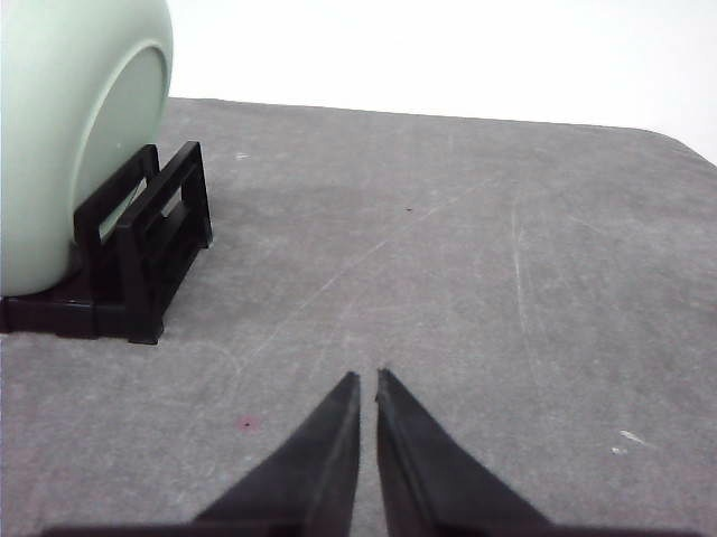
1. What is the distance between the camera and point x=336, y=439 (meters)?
0.089 m or so.
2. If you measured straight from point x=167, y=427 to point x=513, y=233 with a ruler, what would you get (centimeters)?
Best guess: 30.5 cm.
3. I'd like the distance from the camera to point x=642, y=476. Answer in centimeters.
I'd estimate 23.9 cm.
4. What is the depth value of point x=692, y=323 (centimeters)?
Approximately 34.0 cm.
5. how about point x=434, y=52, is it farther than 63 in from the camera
No.
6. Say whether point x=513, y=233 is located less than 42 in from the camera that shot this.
Yes.
